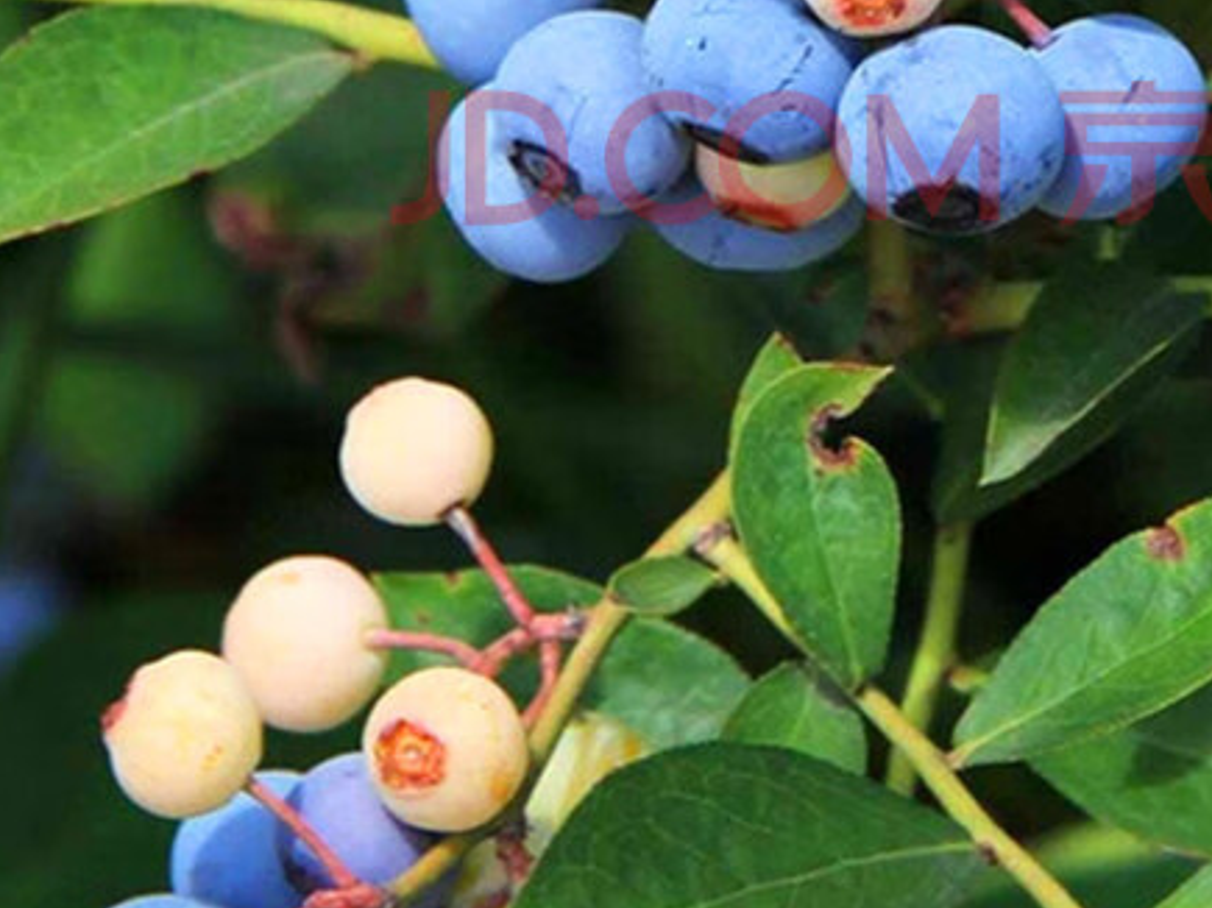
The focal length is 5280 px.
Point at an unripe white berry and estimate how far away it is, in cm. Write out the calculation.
Location: (447, 750)
Endpoints: (427, 669), (466, 828)
Size in pixels = sqrt((466 - 427)^2 + (828 - 669)^2) = 164 px
True size ≈ 1.1 cm
Distance = focal length * true size / size in pixels = 5280 * 1.1 / 164 = 35.4 cm
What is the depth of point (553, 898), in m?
0.352
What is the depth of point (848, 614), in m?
0.377
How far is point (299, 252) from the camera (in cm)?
51.7
